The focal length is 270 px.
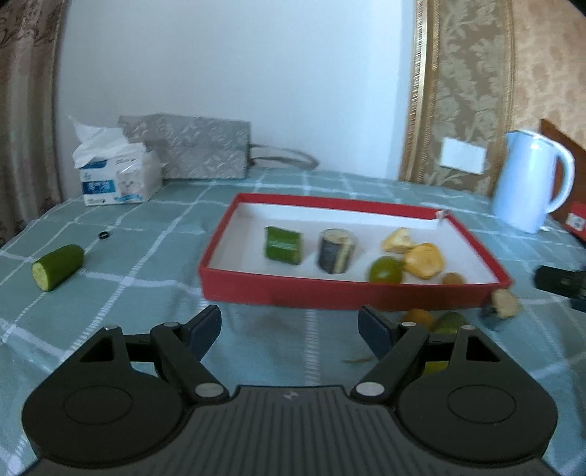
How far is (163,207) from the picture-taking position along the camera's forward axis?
40.4 centimetres

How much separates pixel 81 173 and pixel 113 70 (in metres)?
0.599

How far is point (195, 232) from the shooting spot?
0.335 metres

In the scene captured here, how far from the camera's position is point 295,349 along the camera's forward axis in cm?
19.1

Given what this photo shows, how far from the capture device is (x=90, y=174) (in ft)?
1.212

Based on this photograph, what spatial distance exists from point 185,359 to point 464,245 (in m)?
0.375

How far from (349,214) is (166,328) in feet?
1.089

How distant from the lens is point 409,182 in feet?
2.282

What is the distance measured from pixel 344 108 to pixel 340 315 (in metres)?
0.712

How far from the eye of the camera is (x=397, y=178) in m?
0.756

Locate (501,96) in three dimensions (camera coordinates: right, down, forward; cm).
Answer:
(70.0, -49.3, 60.8)

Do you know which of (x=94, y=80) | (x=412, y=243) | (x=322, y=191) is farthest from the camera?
(x=94, y=80)

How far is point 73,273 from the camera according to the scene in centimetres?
23.2

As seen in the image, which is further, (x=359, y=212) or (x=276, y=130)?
(x=276, y=130)

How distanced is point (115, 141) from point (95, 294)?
0.294 meters

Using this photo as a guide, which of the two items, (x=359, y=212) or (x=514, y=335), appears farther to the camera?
(x=359, y=212)

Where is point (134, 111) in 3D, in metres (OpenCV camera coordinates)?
(-0.519, -0.443, 0.727)

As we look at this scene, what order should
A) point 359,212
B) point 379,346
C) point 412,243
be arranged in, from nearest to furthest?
point 379,346
point 412,243
point 359,212

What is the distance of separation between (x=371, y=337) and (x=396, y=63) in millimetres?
870

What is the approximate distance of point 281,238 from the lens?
10.67 inches

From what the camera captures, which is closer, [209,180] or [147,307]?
[147,307]

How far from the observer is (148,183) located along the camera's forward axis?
0.419 m

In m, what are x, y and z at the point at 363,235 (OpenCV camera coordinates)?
(0.098, -0.012, 0.358)
